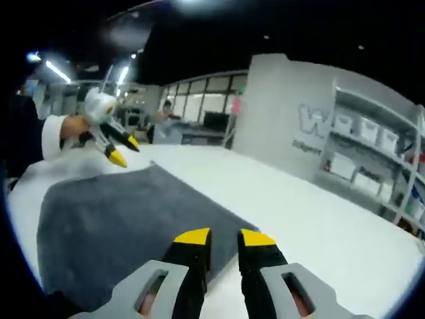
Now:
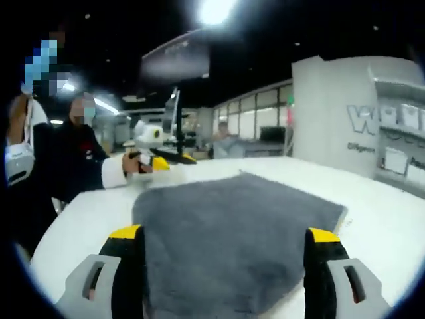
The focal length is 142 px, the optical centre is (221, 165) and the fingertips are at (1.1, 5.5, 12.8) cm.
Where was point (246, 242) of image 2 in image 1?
[113, 255]
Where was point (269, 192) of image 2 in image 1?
[167, 193]
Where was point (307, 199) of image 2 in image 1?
[205, 208]
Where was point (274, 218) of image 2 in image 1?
[152, 229]
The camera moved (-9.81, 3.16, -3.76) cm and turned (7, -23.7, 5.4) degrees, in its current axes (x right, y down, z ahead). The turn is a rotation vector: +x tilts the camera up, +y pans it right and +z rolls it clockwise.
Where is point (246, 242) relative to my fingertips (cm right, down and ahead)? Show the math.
Match in image 1: (113, 255)
Lens distortion: too large to triangulate
Depth by eye ≈ 16.2 cm
Right of the camera ≈ 3.2 cm
Down from the camera ≈ 9.9 cm
Offset = (right, down, depth) - fingertips = (3.2, 9.9, 16.2) - (1.1, 5.5, 12.8) = (2.1, 4.4, 3.4) cm
Between the fingers? no
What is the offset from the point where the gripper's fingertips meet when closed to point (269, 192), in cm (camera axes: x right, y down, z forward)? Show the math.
Match in image 1: (167, 193)
Lens distortion: too large to triangulate
Depth by eye ≈ 33.1 cm
Right of the camera ≈ 11.8 cm
Down from the camera ≈ 6.6 cm
Offset = (right, down, depth) - fingertips = (11.8, 6.6, 33.1) - (1.1, 5.5, 12.8) = (10.7, 1.1, 20.3) cm
Between the fingers? no
